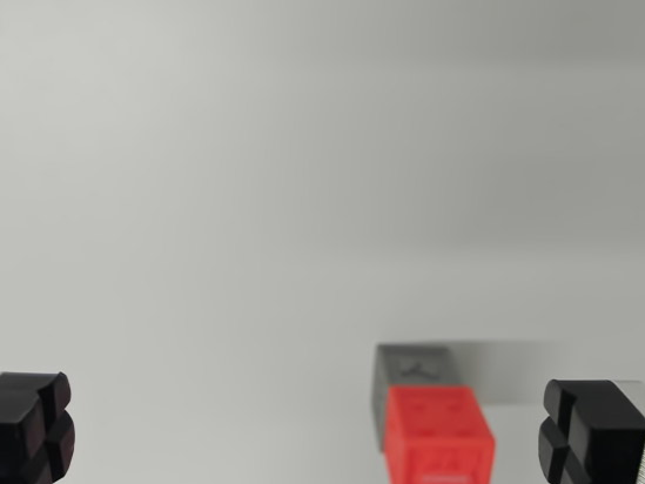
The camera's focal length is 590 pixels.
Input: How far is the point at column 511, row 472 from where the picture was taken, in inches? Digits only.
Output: 19.4
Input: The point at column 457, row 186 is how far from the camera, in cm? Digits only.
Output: 40.5
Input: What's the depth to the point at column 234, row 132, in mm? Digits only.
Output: 388
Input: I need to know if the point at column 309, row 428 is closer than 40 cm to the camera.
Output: no
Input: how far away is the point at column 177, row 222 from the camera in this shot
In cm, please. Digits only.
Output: 40.8
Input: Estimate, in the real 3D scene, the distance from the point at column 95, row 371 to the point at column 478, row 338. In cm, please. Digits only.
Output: 28.8
